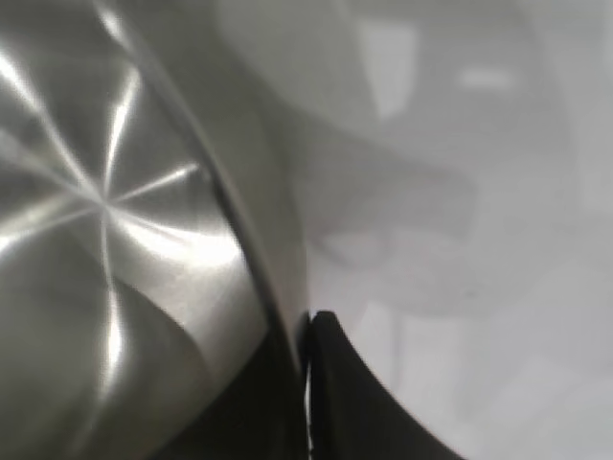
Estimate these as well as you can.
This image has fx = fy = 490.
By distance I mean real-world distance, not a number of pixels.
Input: From pixel (371,119), how far is pixel (344,292)?
Output: 75 millimetres
Input: Could you work out the distance between pixel (539,358) and pixel (300,34)?
Output: 154 millimetres
Input: distance from camera to pixel (344,292)?
Output: 211 millimetres
Input: does pixel (364,398) sit closer to the lens than pixel (371,119) does
Return a boolean.
Output: true
